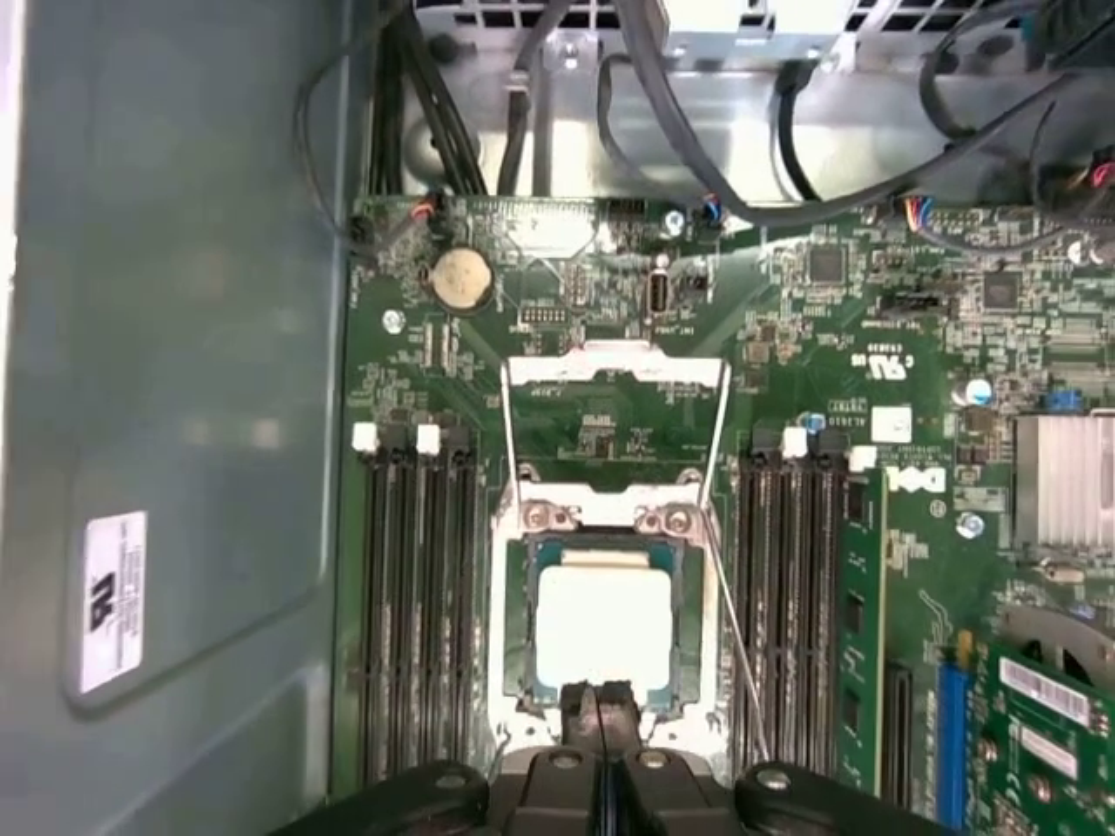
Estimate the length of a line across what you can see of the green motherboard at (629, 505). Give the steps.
Physical size ≈ 22.4 cm
Endpoints: (340, 492), (1012, 524)
Size in pixels = √((1012 - 340)² + (524 - 492)²) = 673 px
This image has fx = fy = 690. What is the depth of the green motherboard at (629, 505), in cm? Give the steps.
Distance from the camera = focal length × physical size / size in pixels = 690 × 22.4 / 673 = 23.0 cm
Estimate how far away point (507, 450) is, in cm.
23.2
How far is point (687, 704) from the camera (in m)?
0.227
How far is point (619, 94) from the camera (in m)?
0.250
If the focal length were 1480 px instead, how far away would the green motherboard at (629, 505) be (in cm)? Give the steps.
Distance from the camera = focal length × physical size / size in pixels = 1480 × 22.4 / 673 = 49.3 cm
